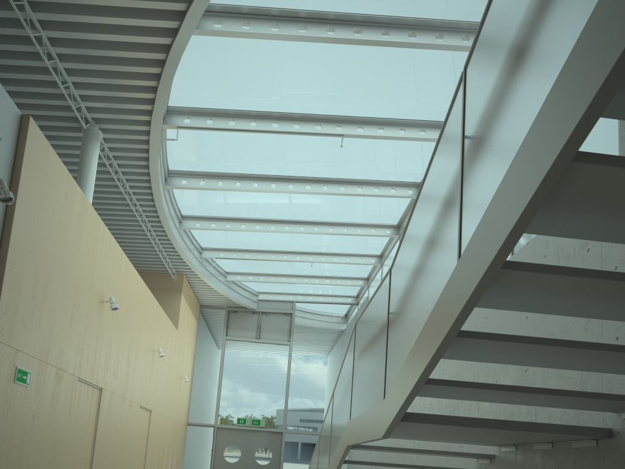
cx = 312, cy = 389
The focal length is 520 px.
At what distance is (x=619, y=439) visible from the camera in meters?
3.46

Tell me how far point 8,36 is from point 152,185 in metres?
2.91

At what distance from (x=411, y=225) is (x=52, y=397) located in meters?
4.30

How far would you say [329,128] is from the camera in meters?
7.30

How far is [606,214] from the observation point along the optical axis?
6.15 ft

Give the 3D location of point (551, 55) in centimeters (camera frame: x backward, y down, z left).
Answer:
(-163, -105, -75)

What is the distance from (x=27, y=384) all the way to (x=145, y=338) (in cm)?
446

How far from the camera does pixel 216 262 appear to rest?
43.0ft

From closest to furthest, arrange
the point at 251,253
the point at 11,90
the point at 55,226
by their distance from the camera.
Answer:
the point at 55,226 < the point at 11,90 < the point at 251,253

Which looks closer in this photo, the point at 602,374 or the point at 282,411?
the point at 602,374

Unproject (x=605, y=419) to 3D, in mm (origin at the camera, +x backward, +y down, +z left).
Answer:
(-3624, 206, -2049)

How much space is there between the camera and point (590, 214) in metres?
1.88

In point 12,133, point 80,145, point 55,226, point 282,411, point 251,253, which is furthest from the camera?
point 282,411

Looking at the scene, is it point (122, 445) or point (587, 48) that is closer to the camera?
point (587, 48)

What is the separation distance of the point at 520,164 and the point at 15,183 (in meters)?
4.47

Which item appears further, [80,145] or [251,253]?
[251,253]

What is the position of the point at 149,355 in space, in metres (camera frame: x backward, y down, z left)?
(-9.78, -0.65, 3.07)

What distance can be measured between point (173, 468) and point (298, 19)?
33.9ft

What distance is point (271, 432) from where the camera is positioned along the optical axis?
1516 cm

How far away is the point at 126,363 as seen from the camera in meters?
8.27

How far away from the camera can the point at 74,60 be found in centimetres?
555

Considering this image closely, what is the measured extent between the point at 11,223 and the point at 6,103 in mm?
987

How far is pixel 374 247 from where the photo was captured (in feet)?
39.4
